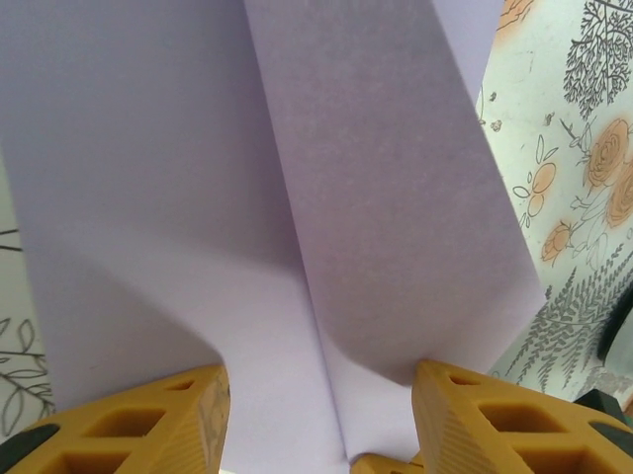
Q: Check whether the distance from the camera to the paper at (387, 197) is below 5cm. Reply YES or NO.
A: NO
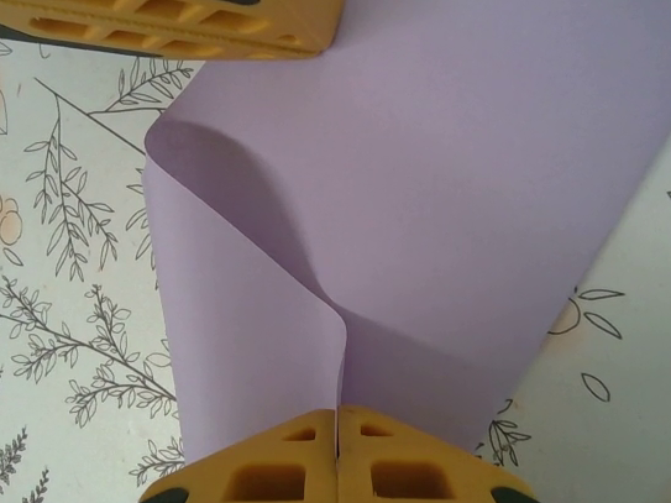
Q: Check whether the distance from the camera to the sheet at (482, 172) is below 4.7cm. Reply YES or NO.
A: NO
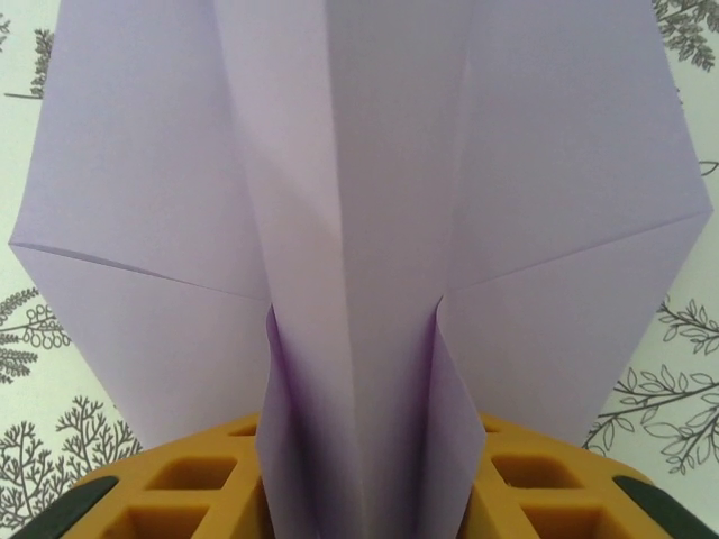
Q: Check whether the distance from the camera to pixel (307, 55) is below 10cm. Reply YES or NO.
A: YES
